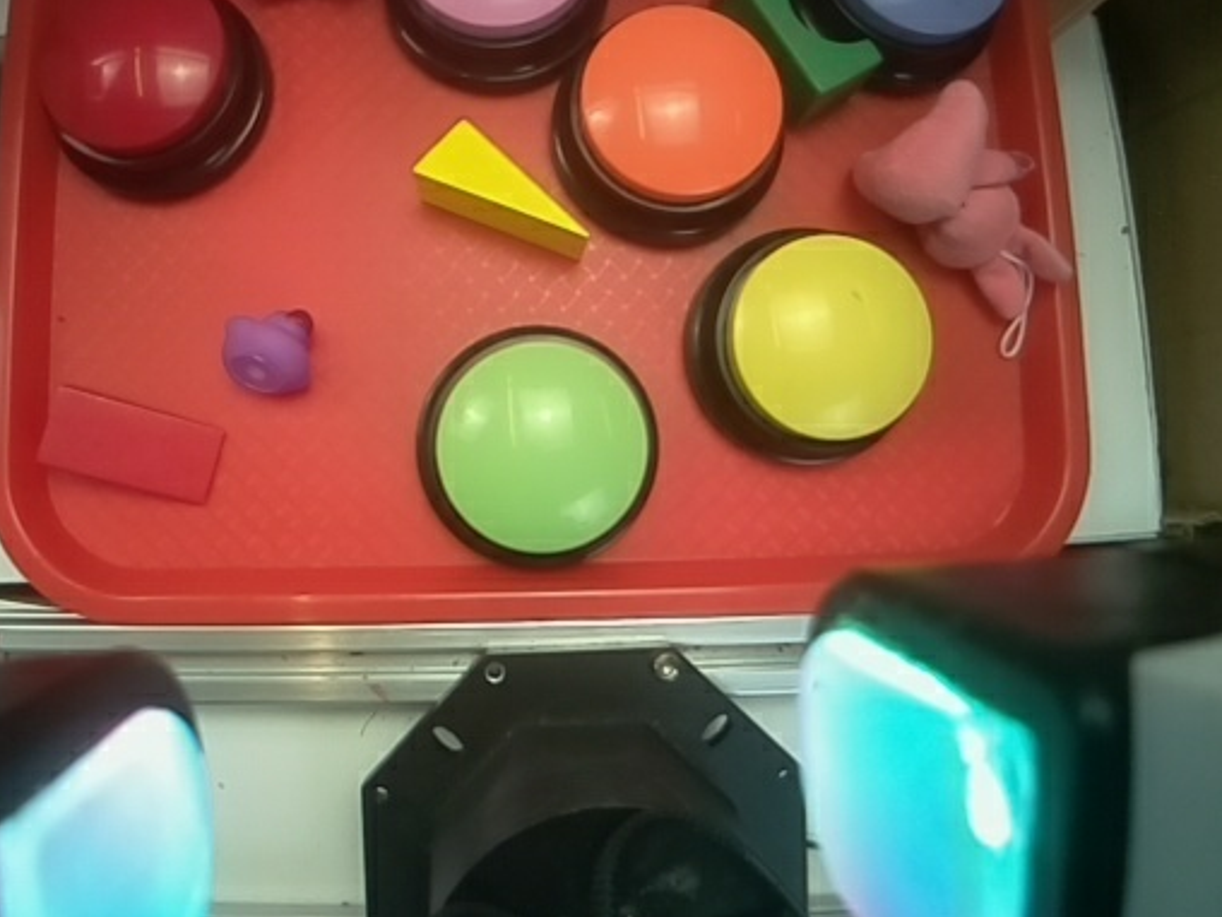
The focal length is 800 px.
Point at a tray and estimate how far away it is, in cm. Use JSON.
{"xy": [25, 525], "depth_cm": 27.8}
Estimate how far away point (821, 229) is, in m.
0.286
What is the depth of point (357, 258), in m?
0.298
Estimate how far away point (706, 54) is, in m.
0.271
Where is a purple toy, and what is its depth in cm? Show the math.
Location: (268, 355)
Endpoints: (224, 353), (311, 353)
Apparent size = 311 - 224 = 87 px
True size ≈ 2.9 cm
Depth = focal length · true size / apparent size = 800 · 2.9 / 87 = 26.7 cm
